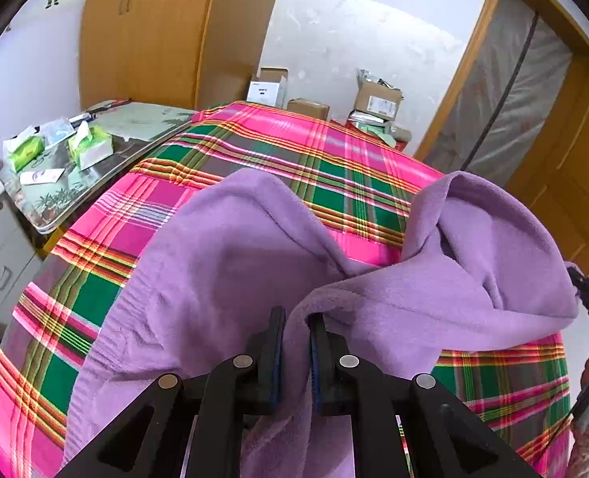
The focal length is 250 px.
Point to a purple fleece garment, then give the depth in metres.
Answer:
[221,263], 0.162 metres

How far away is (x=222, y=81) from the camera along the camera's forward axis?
33.39 inches

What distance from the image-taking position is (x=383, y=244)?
0.256 metres

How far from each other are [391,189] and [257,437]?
352 mm

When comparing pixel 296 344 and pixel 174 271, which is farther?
pixel 174 271

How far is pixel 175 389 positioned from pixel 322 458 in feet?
0.309

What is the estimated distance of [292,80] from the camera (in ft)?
3.612

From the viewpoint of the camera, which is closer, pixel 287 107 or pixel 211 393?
pixel 211 393

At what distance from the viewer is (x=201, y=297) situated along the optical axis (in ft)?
0.489

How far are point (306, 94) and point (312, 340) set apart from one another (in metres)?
1.316

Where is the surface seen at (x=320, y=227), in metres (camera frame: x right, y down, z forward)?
(0.020, -0.009, 0.187)

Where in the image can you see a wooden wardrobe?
[141, 36]

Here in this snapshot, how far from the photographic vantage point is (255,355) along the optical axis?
0.081 m

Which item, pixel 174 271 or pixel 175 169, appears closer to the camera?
pixel 174 271

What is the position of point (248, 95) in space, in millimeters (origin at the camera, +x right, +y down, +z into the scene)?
(-234, -729, 1075)

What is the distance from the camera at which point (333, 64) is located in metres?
0.991

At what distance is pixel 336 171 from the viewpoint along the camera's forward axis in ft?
1.109

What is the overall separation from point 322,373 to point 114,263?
0.613ft

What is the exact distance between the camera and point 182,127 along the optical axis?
2.000 ft
